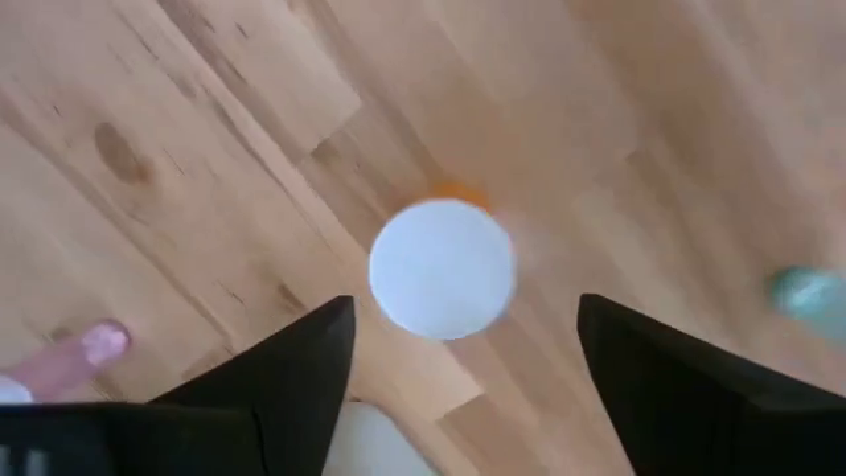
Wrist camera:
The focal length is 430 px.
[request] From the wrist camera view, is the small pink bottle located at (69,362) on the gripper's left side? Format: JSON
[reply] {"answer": true}
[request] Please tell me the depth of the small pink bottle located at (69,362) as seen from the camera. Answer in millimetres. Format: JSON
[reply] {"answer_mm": 202}
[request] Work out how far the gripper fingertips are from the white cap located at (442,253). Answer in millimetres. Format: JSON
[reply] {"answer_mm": 21}
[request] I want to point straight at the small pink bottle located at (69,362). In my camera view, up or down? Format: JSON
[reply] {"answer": "down"}
